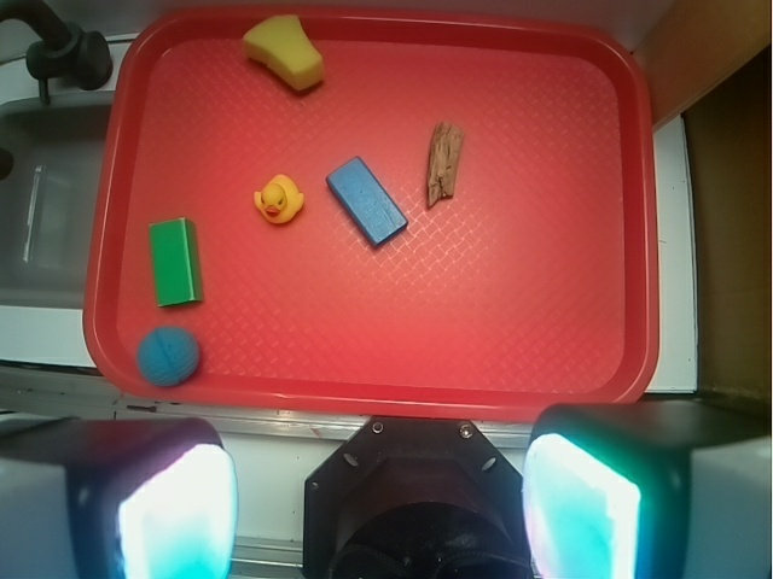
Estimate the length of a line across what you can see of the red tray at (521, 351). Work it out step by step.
True size: about 41.0 cm
Opposite edges: (99, 195), (654, 230)
Size in the image = sqrt((654 - 99)^2 + (230 - 195)^2) = 556 px
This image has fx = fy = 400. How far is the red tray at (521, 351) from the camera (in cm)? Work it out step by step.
Distance = focal length * true size / size in the image = 400 * 41.0 / 556 = 29.5 cm
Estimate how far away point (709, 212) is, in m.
0.28
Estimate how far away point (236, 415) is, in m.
0.29
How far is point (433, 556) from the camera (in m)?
0.17
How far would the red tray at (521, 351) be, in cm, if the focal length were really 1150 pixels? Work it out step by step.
Distance = focal length * true size / size in the image = 1150 * 41.0 / 556 = 84.8 cm
